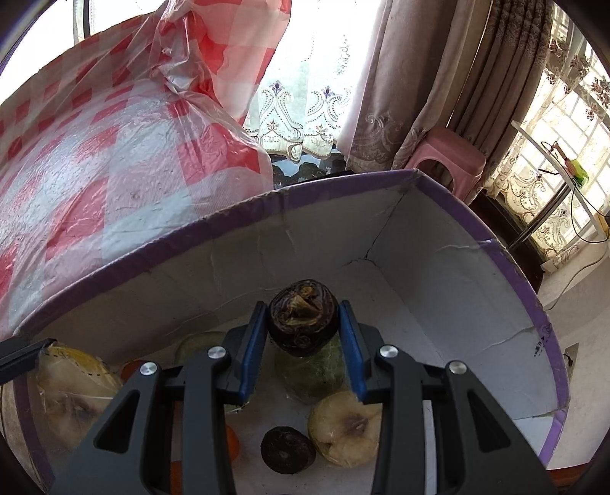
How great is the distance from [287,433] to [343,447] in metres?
0.039

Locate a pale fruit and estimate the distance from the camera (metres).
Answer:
(346,430), 0.121 metres

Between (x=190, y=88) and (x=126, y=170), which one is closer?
(x=126, y=170)

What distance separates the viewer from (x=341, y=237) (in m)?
0.178

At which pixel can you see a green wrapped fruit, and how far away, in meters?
[308,373], 0.144 meters

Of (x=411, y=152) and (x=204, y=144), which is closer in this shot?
(x=204, y=144)

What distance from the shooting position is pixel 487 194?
3.697ft

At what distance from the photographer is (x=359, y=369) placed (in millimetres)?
73

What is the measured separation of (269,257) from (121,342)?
0.129 m

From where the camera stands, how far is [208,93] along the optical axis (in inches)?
7.15

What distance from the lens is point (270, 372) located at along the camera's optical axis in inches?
6.66

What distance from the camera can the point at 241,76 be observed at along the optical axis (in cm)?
22.0

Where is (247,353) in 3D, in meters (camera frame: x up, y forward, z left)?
(-0.039, 0.080, 0.021)

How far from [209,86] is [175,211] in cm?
17.2

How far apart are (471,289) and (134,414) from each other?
0.697 feet

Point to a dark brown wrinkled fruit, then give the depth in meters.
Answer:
[303, 316], 0.106 meters

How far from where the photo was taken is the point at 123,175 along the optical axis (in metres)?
0.119

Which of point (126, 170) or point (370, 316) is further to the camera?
point (370, 316)

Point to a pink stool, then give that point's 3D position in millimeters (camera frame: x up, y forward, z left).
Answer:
(445, 160), at (343, 728, -539)

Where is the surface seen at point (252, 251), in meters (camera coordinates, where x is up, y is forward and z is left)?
(-0.001, 0.137, 0.030)

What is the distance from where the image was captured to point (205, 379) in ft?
0.204
